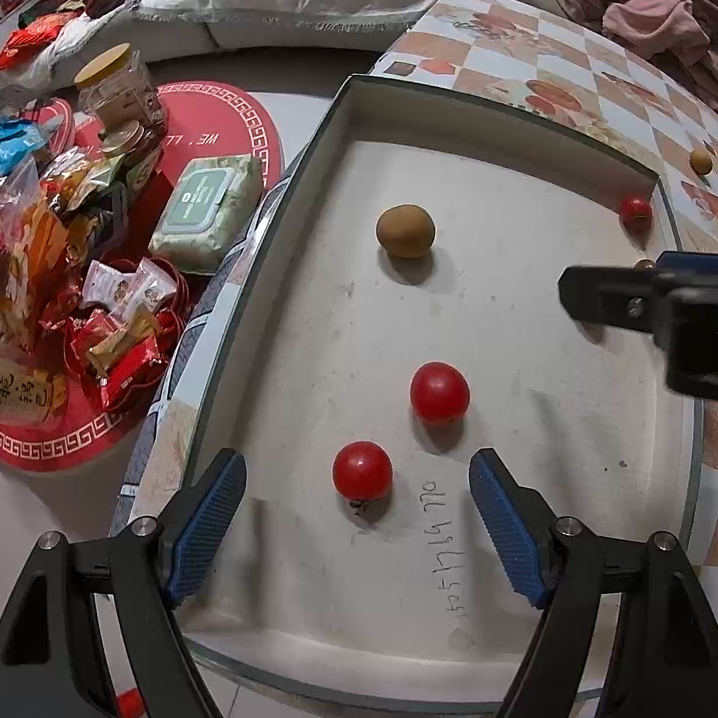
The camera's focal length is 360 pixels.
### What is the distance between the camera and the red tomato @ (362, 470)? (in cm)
around 11.9 centimeters

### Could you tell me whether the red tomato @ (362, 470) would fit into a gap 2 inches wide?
yes

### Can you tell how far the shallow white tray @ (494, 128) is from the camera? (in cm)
around 17.4 centimeters

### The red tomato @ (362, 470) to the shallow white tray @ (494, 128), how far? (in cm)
around 20.2 centimeters

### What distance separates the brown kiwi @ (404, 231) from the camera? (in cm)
around 14.6 centimeters

